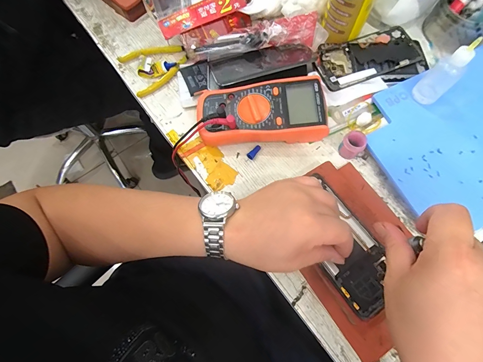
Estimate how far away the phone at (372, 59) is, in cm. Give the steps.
Opposite edges: (318, 74), (421, 48)
Actual size across the view ~ 16.6 cm
Size in the image = sqrt((421 - 318)**2 + (74 - 48)**2) = 106 px
Focal length ~ 280 px
Distance from the camera = focal length * actual size / size in the image = 280 * 16.6 / 106 = 43.8 cm
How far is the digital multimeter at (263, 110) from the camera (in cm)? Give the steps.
Opposite edges: (197, 120), (325, 103)
Actual size across the view ~ 18.7 cm
Size in the image = sqrt((325 - 197)**2 + (120 - 103)**2) = 129 px
Distance from the camera = focal length * actual size / size in the image = 280 * 18.7 / 129 = 40.6 cm
